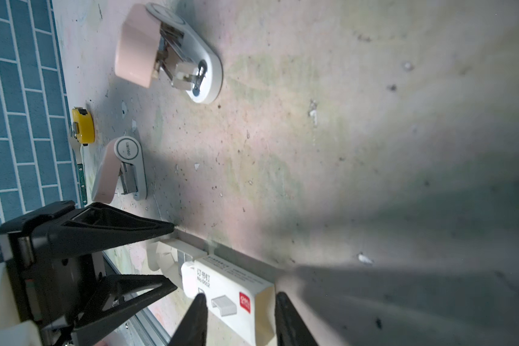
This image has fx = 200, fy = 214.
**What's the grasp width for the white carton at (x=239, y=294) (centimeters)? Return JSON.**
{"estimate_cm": 3.1}

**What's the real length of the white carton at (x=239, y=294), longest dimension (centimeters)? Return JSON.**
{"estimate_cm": 5.6}

